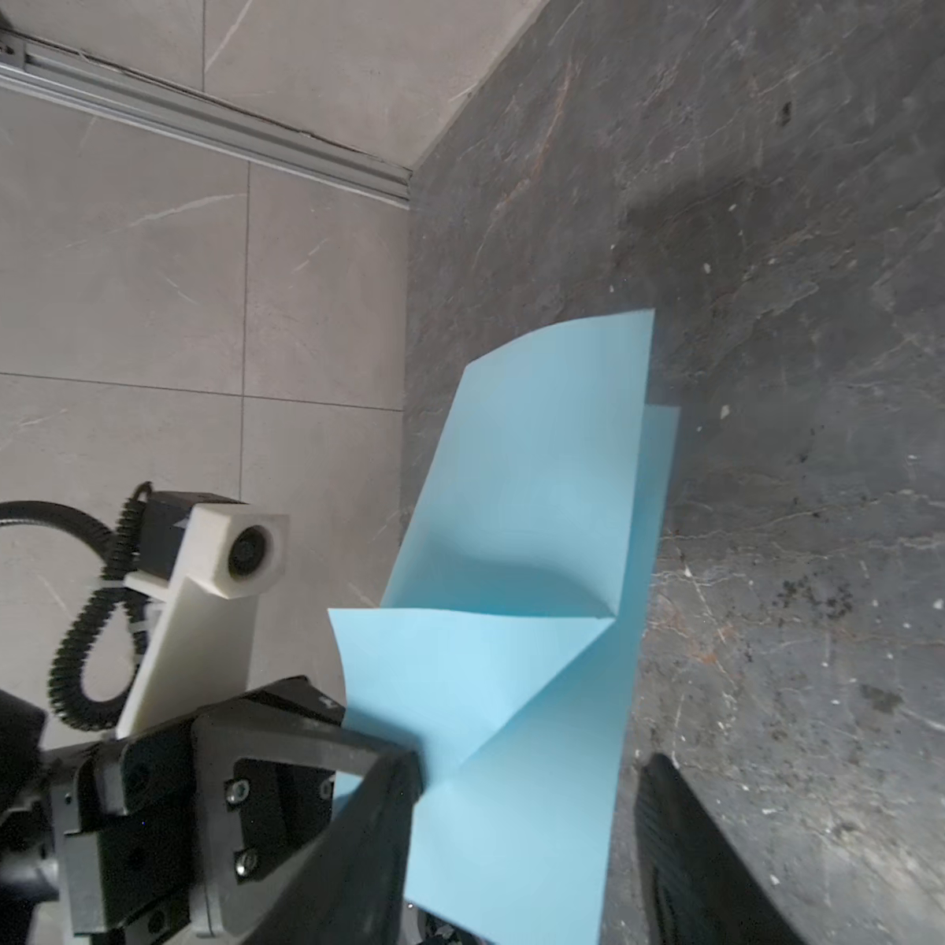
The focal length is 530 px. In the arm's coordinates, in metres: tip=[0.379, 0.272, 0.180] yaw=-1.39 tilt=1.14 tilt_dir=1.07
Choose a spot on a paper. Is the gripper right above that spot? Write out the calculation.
Paper: pixel (490, 664)
Where the gripper would land: (937, 669)
Error right in the picture ≈ -0.042 m
Error up in the picture ≈ 0.010 m
Picture right, in the arm's axes = (cos(yaw), sin(yaw)) = (cos(-1.39), sin(-1.39)) = (0.180, -0.984)
Picture up, in the arm's axes = (-sin(yaw), cos(yaw)) = (0.984, 0.180)
Move = error right × picture right + error up × picture up = -0.042 × (0.180, -0.984) + 0.010 × (0.984, 0.180) = (0.002, 0.043) m
Target = tip + move = (0.379, 0.272) + (0.002, 0.043) = (0.381, 0.315) m
Distance to move = √(0.002² + 0.043²) = 0.043 m
Lined up (within 0.02 m)? 0.043 ≥ 0.02, so no
